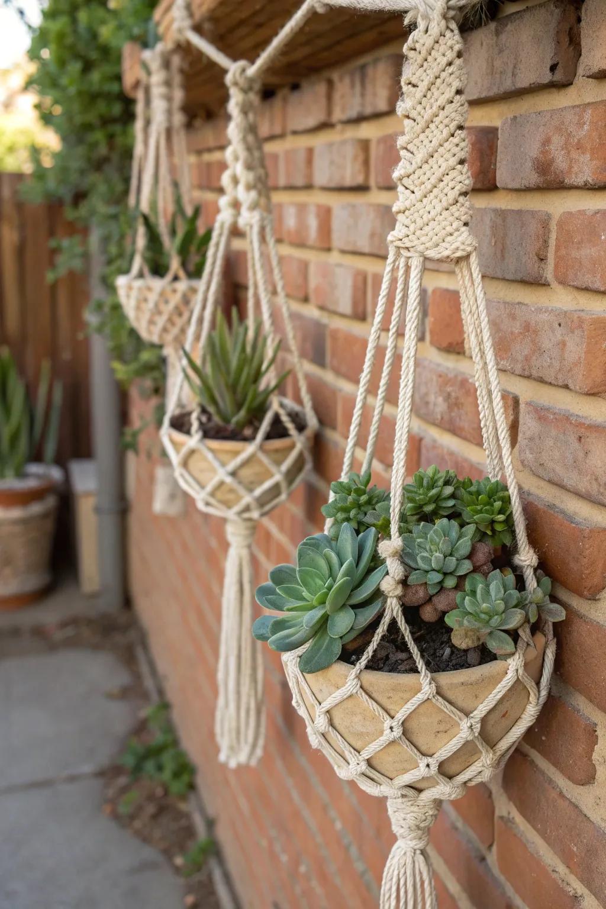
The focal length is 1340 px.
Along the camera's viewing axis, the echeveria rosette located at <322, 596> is 104.9 cm out.
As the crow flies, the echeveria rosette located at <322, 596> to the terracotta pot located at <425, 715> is 12.2 cm.
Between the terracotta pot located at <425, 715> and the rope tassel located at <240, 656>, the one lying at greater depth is the rope tassel.
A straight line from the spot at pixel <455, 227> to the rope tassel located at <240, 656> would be 71.2 cm long.
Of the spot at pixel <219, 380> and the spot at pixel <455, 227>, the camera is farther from the spot at pixel <219, 380>.
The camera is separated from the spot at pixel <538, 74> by 108.1 cm.
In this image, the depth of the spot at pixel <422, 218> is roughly 106.2 cm.
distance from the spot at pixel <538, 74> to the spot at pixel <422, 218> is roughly 15.4 cm
